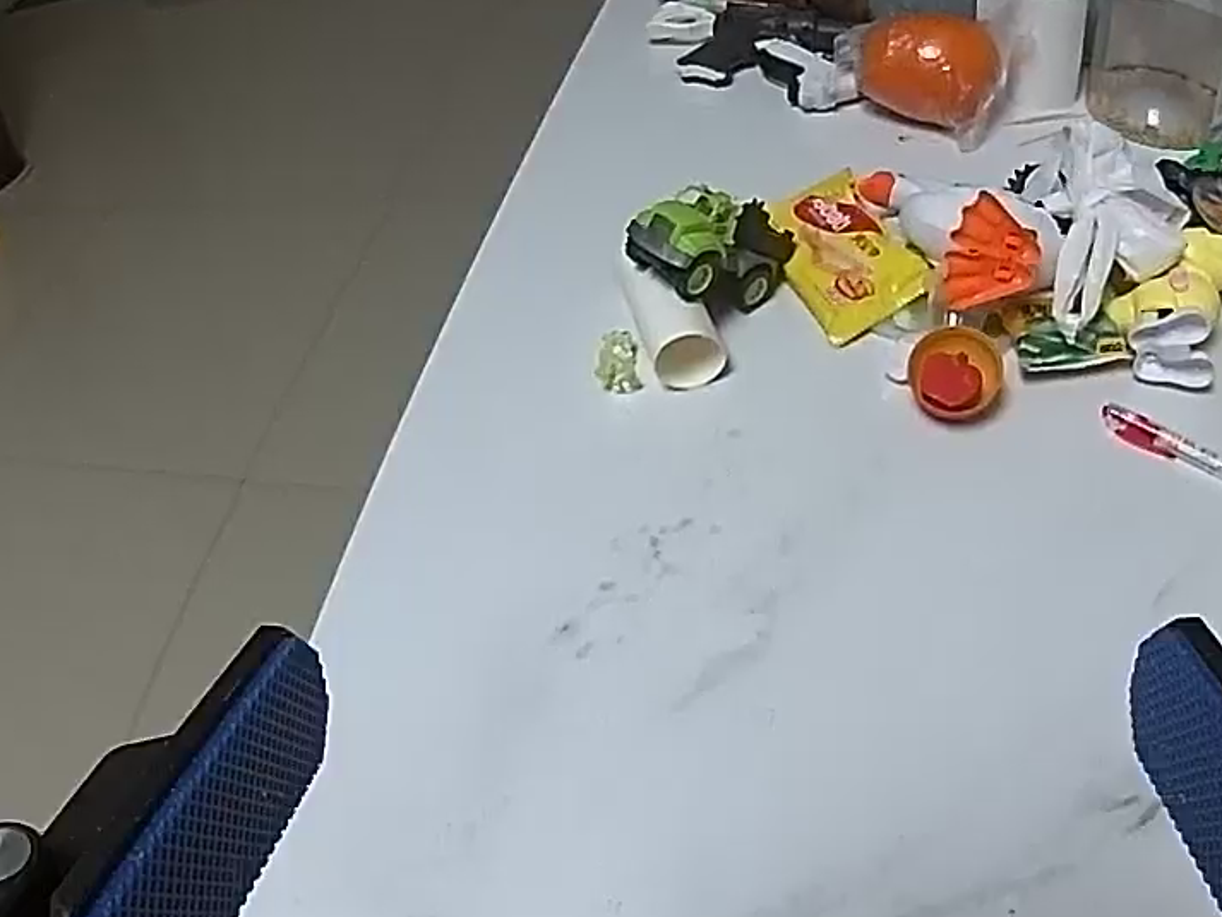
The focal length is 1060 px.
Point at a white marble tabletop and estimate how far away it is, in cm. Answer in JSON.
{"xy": [900, 787], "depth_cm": 39.3}
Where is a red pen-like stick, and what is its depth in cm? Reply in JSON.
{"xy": [1166, 439], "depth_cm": 52.3}
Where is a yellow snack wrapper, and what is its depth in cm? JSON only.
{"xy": [857, 273], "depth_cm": 60.5}
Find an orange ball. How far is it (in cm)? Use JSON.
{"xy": [929, 67], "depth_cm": 72.8}
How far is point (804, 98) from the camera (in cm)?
78.4
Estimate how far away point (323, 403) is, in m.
1.645
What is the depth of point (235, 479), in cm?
152.3
